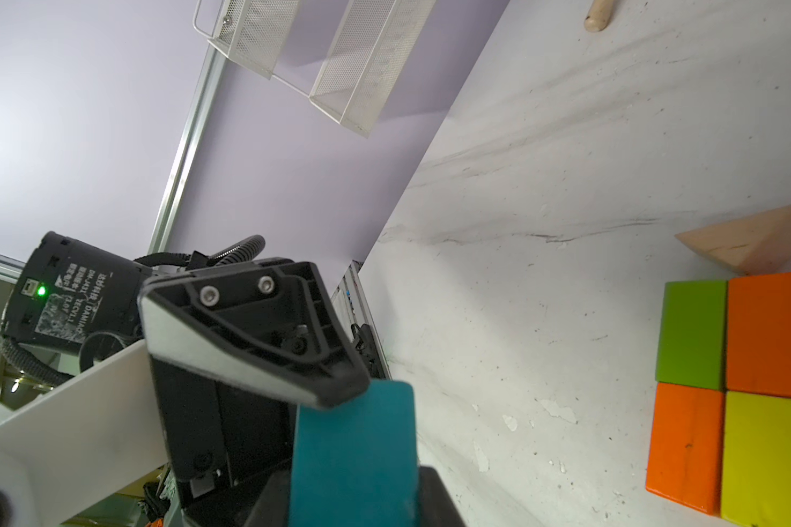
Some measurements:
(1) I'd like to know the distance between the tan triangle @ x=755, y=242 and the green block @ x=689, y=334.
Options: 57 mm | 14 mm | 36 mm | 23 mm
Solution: 57 mm
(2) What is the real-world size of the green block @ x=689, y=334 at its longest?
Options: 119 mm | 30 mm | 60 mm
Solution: 60 mm
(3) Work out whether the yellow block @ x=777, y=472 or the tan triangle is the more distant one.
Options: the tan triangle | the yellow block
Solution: the tan triangle
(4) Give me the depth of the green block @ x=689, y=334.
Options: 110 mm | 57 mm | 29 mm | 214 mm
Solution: 214 mm
